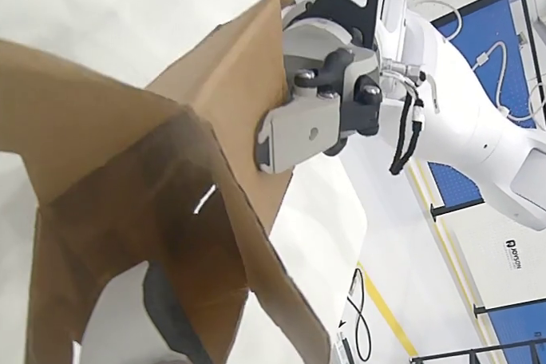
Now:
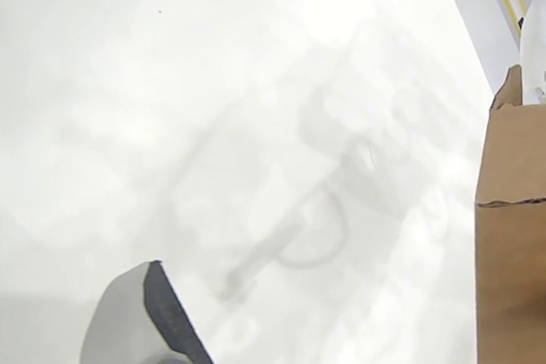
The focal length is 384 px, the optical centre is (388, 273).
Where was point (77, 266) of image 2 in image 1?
out of view
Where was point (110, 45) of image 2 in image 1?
out of view
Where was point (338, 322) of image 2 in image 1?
hidden
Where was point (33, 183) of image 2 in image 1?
out of view
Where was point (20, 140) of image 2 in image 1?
out of view
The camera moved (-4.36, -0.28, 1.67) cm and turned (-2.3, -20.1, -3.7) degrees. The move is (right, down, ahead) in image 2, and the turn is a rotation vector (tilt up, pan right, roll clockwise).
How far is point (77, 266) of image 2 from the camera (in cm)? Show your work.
In image 1: out of view, so can't triangulate
Depth by eye ≈ 17.9 cm
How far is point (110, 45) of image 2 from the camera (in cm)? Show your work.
In image 1: out of view, so can't triangulate
Depth by eye ≈ 20.0 cm
